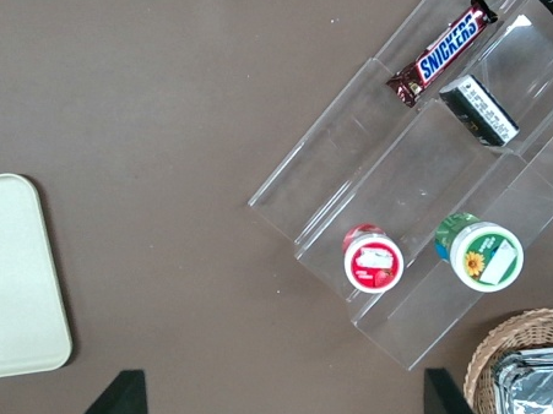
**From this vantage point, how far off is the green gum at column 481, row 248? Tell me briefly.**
The green gum at column 481, row 248 lies at roughly 36.2 cm from the camera.

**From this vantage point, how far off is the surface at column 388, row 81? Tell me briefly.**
The surface at column 388, row 81 lies at roughly 54.2 cm from the camera.

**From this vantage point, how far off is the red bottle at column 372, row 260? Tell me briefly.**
The red bottle at column 372, row 260 lies at roughly 43.5 cm from the camera.

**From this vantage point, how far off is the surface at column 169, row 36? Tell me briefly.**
The surface at column 169, row 36 lies at roughly 59.5 cm from the camera.

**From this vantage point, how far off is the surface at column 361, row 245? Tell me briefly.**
The surface at column 361, row 245 lies at roughly 43.4 cm from the camera.

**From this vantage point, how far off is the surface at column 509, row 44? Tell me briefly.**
The surface at column 509, row 44 lies at roughly 55.2 cm from the camera.

